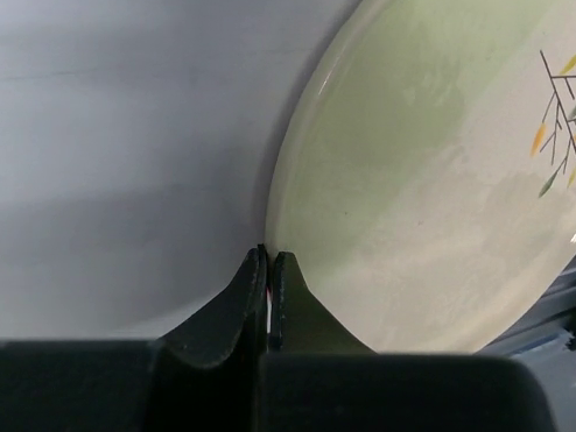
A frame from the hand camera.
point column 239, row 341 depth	7.8cm
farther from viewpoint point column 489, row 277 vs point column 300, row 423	Point column 489, row 277
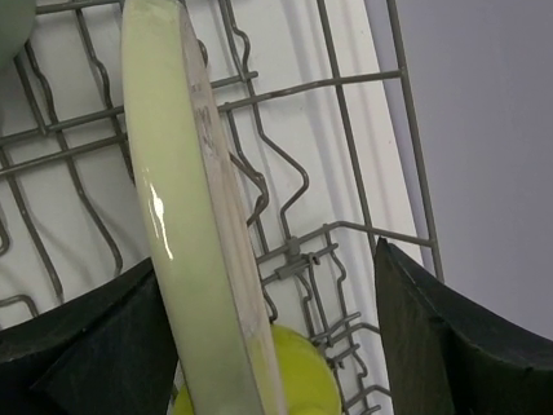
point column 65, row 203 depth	27.6cm
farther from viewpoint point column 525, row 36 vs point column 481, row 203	Point column 481, row 203
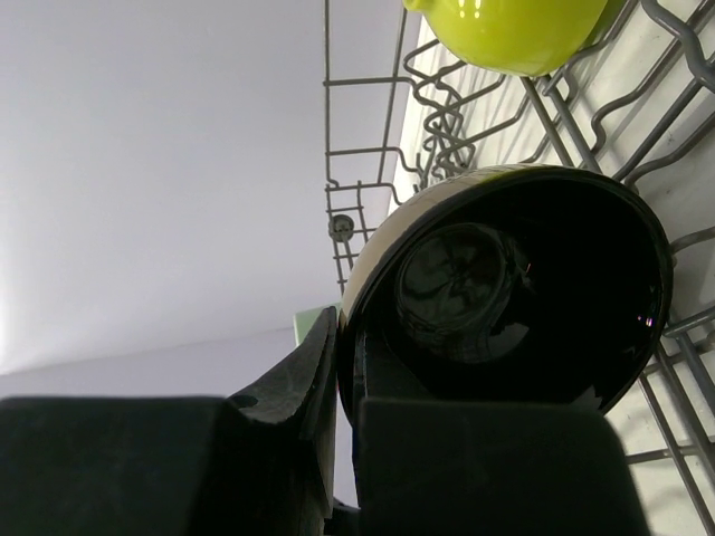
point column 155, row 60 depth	39.7cm
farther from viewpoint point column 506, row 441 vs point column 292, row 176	Point column 292, row 176
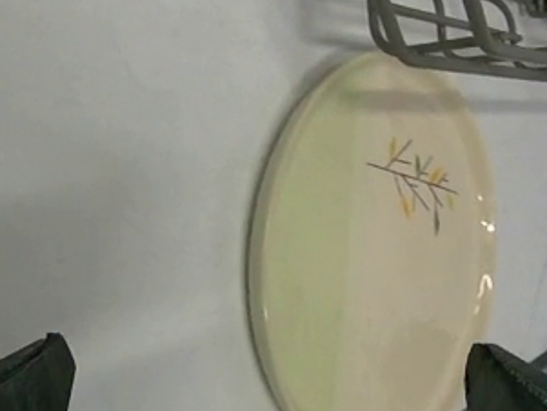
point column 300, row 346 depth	31.5cm
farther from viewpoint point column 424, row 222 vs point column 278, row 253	Point column 424, row 222
